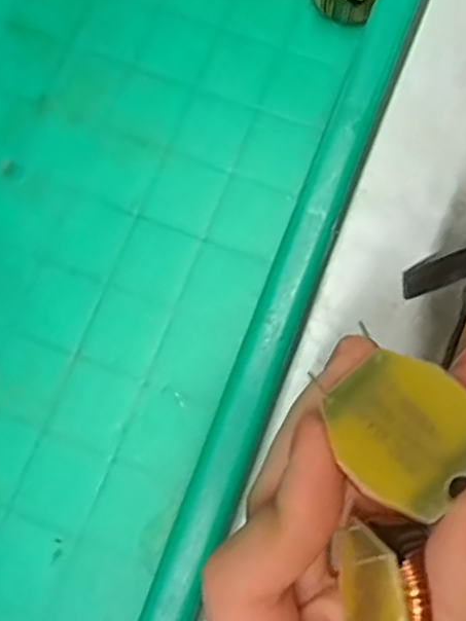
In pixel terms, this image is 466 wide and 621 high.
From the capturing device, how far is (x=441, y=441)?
116mm

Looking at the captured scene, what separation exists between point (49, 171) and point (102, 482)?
115 mm

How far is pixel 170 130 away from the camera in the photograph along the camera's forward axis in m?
0.249

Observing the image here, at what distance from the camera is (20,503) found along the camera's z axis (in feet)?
0.733

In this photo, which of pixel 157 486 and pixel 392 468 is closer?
pixel 392 468

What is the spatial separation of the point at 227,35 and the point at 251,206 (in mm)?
72

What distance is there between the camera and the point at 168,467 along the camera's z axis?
22.2cm

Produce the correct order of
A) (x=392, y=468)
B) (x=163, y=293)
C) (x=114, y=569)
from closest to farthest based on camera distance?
(x=392, y=468) < (x=114, y=569) < (x=163, y=293)

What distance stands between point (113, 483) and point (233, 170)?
120 mm

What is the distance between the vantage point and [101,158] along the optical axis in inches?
9.75

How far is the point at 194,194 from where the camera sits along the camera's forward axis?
24.4 centimetres

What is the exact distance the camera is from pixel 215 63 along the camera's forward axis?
0.840ft

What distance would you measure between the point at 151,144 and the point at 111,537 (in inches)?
5.52

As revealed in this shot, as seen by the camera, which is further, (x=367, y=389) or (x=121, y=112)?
(x=121, y=112)

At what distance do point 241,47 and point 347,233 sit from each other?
86mm

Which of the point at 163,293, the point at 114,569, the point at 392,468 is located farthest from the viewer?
the point at 163,293

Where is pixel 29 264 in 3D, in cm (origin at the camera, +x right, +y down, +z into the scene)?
(-7.4, -1.7, 24.1)

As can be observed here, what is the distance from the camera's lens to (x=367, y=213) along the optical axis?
242 mm

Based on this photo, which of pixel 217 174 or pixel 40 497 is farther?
pixel 217 174

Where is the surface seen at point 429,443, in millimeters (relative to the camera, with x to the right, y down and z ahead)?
(35, 24, 117)

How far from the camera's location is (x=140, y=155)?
0.247 m

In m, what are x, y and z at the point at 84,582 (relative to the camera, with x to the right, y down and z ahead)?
(-0.048, 0.087, 0.215)

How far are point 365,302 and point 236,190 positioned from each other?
63 millimetres
